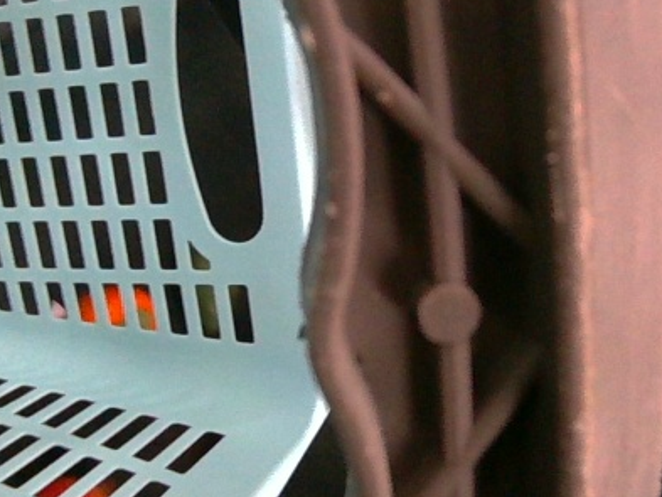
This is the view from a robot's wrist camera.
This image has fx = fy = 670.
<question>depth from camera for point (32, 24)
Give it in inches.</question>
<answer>10.8 inches</answer>
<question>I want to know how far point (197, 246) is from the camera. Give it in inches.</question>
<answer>10.5 inches</answer>
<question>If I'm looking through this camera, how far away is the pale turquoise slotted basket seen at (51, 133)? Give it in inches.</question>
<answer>11.3 inches</answer>
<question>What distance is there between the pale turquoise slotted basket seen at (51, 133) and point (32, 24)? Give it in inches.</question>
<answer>1.8 inches</answer>
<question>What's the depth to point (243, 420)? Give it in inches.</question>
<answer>10.3 inches</answer>
